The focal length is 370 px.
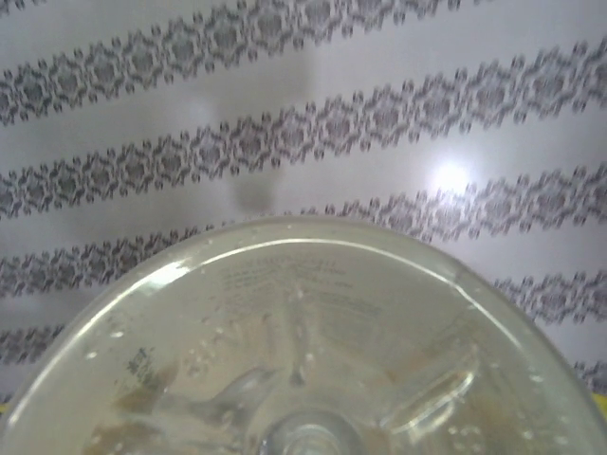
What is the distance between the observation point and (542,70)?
0.409 meters

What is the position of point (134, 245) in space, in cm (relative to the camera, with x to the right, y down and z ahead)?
(-26.3, 2.1, 57.5)

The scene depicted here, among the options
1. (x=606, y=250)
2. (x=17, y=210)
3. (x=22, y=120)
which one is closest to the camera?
(x=606, y=250)

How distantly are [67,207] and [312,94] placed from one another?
0.415m

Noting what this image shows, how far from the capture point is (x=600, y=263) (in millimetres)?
459

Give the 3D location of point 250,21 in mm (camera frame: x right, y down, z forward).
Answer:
(-65, -257, 452)

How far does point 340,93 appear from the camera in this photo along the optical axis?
0.458 metres

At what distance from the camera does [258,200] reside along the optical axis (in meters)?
0.519

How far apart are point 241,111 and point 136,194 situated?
20.5 cm

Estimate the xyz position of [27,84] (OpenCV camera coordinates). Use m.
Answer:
(-0.393, -0.209, 0.525)

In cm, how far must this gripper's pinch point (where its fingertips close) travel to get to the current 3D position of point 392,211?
41.8

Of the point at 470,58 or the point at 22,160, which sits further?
the point at 22,160

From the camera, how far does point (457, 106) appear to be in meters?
0.437

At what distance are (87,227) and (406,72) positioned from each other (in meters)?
0.514

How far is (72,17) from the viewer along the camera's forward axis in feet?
1.598

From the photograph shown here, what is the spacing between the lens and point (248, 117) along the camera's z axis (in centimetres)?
48.7

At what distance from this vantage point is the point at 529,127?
16.89 inches

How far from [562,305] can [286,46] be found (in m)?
0.484

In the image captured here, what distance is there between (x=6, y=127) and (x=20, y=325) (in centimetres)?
35.1

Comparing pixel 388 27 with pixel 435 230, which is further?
pixel 435 230

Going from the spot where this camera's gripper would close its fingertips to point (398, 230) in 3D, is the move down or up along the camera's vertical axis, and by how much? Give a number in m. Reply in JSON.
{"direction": "up", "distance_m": 0.036}

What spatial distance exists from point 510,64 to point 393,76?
0.422ft

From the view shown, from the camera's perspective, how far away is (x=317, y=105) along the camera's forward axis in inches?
18.40

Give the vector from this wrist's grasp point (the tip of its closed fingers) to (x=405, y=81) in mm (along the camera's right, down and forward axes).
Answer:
(120, -213, 347)

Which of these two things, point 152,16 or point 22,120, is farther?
point 22,120

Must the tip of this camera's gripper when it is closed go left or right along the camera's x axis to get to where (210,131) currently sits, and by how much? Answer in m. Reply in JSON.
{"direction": "left", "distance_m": 0.127}

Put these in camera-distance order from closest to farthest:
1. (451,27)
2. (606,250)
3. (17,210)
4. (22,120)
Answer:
(451,27)
(606,250)
(22,120)
(17,210)
